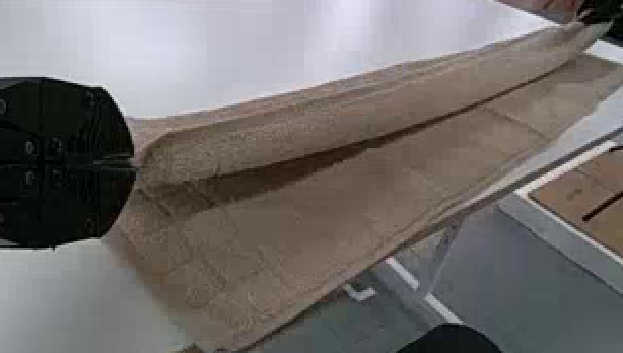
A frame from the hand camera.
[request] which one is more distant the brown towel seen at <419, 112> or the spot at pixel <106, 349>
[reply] brown towel seen at <419, 112>
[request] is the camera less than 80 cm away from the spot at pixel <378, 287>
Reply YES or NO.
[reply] NO.
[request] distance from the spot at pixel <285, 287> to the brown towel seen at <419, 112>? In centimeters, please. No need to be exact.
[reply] 26
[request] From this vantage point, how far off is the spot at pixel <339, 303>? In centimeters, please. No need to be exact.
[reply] 126
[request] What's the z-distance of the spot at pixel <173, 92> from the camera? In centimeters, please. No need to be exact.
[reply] 40
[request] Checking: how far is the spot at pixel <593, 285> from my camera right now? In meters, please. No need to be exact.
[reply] 1.54
